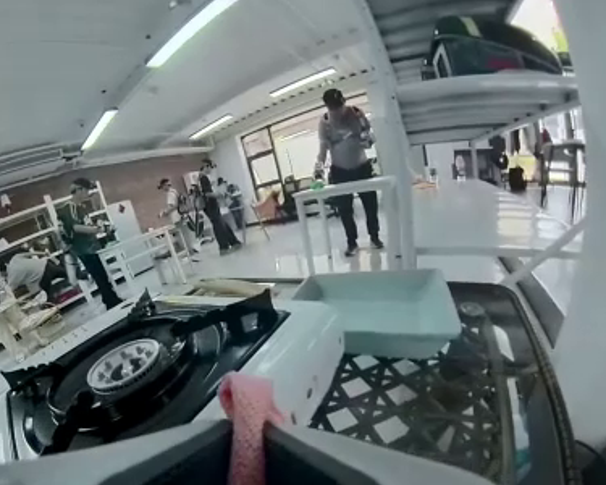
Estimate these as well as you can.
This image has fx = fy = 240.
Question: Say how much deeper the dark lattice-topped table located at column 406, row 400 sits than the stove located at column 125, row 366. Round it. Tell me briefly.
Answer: Approximately 4 cm.

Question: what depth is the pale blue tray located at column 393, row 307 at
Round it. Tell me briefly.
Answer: Depth: 33 cm.

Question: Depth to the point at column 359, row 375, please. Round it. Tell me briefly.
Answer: Close to 23 cm.

